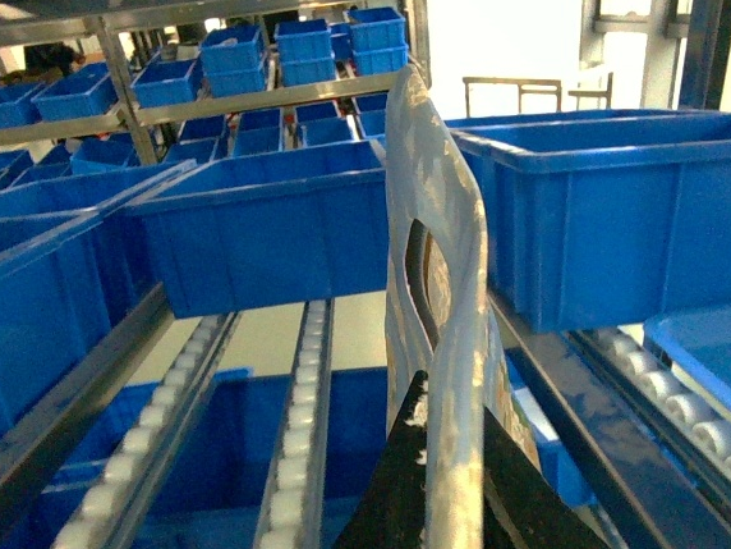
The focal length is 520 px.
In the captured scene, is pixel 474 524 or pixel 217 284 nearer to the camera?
pixel 474 524

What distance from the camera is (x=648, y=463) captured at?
32.7 cm

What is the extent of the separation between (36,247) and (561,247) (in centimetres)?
47.8

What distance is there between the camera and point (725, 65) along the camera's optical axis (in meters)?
0.837

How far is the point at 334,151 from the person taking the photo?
1037 mm

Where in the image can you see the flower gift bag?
(435,239)

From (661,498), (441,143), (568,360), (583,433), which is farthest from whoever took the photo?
(568,360)

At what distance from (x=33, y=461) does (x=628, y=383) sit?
1.665 ft

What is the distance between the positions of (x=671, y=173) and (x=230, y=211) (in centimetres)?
50.4

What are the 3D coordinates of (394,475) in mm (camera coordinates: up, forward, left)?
(-27, 70, -4)

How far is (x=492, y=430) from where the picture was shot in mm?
79

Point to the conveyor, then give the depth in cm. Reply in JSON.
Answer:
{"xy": [294, 419], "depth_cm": 47.1}

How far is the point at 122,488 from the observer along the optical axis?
0.417 meters

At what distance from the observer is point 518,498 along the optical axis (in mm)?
66

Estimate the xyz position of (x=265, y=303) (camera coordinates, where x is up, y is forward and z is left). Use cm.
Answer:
(-4.1, 72.5, 13.8)

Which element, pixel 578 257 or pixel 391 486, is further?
pixel 578 257

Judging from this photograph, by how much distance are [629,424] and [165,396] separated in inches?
17.68

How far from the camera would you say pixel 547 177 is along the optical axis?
0.426m

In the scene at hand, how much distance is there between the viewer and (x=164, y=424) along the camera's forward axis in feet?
1.665
